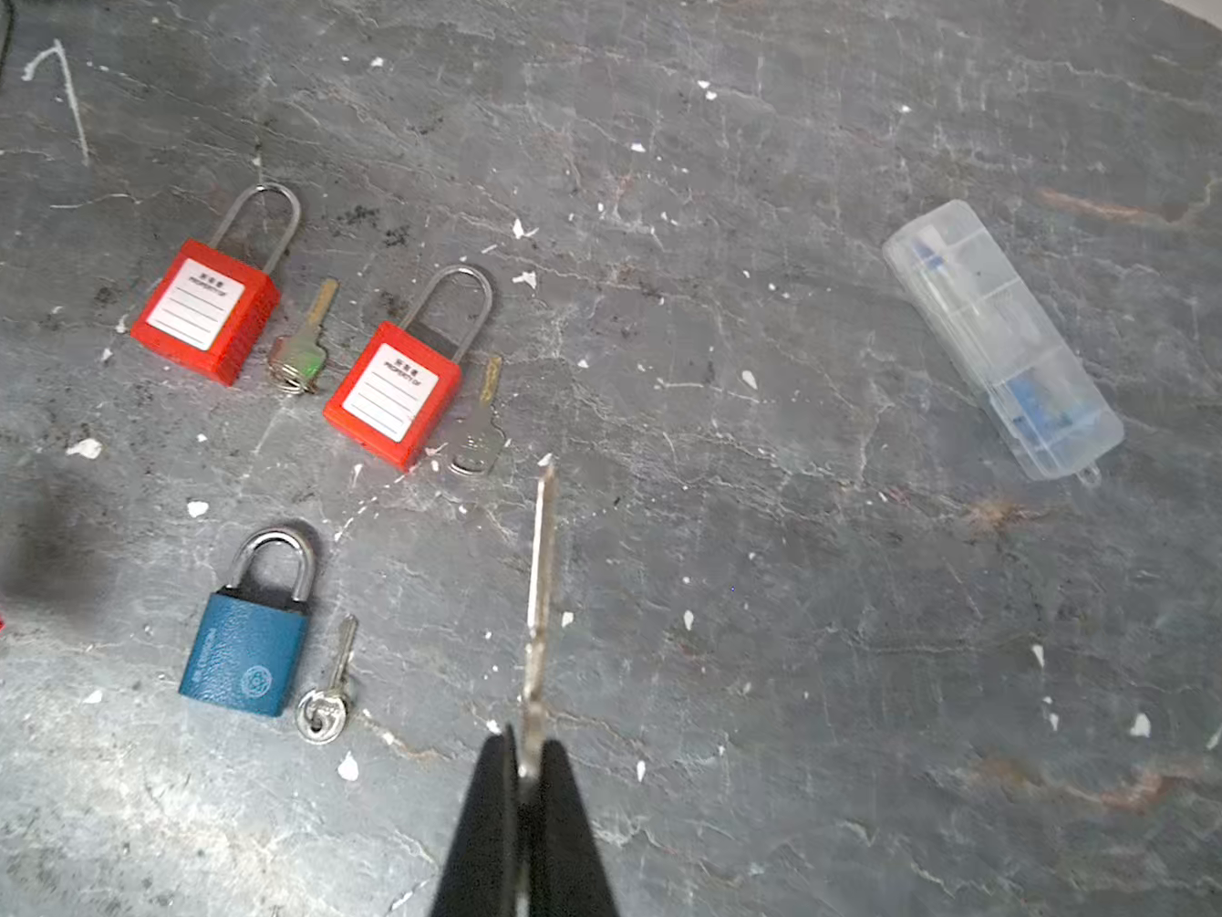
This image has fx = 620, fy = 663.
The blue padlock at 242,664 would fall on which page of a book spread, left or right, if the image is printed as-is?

left

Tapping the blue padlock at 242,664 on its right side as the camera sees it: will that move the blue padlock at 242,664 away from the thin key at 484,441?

yes

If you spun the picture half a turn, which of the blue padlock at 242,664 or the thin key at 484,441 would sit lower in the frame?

the thin key

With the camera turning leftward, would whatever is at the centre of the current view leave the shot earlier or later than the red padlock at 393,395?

earlier

